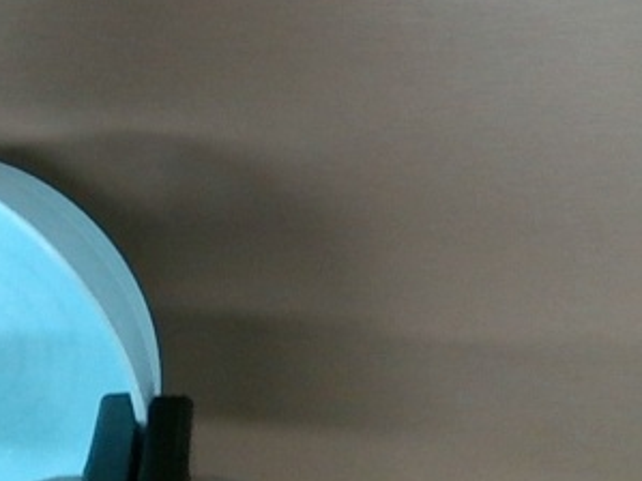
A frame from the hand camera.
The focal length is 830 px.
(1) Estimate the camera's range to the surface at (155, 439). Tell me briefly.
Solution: Estimated at 0.145 metres.
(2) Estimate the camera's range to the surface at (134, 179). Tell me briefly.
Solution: Estimated at 0.174 metres.
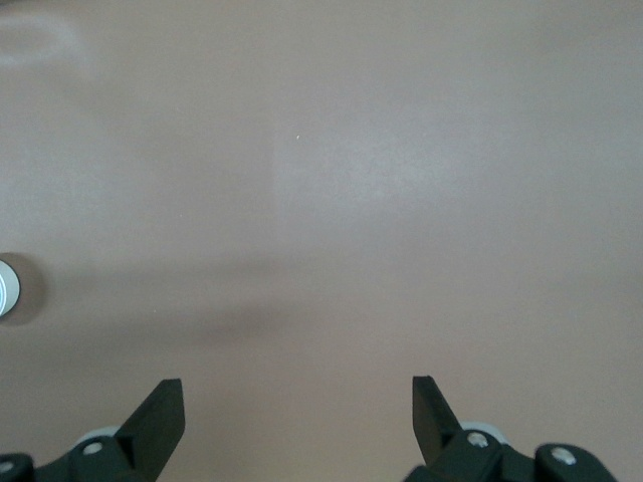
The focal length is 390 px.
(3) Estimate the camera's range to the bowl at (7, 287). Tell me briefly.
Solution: Estimated at 0.579 metres.
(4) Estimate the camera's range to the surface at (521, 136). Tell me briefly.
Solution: Estimated at 0.617 metres.
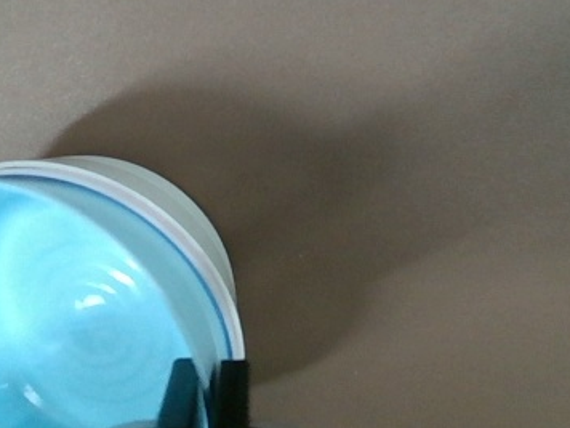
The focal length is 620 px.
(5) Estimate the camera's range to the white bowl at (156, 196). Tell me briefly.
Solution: Estimated at 0.192 metres.
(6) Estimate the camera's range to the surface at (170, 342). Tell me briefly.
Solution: Estimated at 0.201 metres.
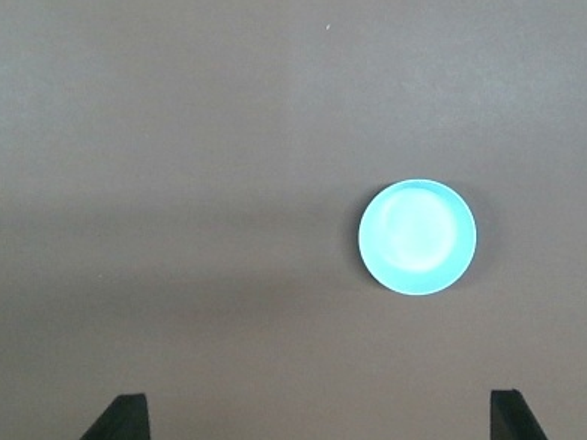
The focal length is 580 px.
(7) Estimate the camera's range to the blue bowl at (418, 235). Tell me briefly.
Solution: Estimated at 0.606 metres.
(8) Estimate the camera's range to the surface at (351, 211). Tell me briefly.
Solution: Estimated at 0.616 metres.
